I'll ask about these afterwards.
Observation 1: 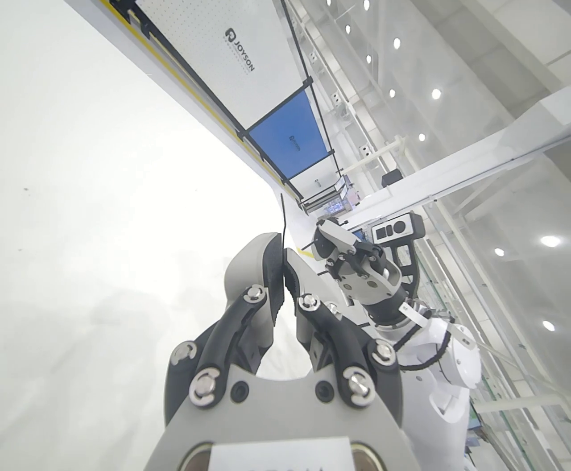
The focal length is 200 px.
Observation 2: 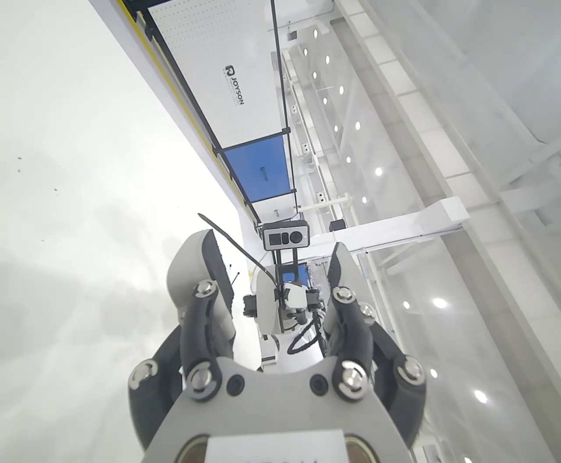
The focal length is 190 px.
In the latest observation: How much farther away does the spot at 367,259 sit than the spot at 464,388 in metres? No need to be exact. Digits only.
1.6
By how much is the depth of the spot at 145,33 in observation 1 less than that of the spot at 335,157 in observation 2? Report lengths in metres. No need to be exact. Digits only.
3.7
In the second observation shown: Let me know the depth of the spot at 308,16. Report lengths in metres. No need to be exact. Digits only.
4.0
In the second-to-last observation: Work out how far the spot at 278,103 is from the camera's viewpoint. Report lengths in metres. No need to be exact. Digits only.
1.8
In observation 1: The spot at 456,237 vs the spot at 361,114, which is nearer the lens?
spot at 456,237
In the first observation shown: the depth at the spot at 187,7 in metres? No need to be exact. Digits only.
1.2
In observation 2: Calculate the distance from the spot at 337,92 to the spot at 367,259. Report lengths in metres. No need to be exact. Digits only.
4.0
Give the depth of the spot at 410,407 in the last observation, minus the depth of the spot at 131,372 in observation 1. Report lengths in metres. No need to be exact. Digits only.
-0.1
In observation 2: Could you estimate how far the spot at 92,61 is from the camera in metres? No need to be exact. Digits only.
0.2
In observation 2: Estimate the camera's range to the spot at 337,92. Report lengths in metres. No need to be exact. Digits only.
4.6
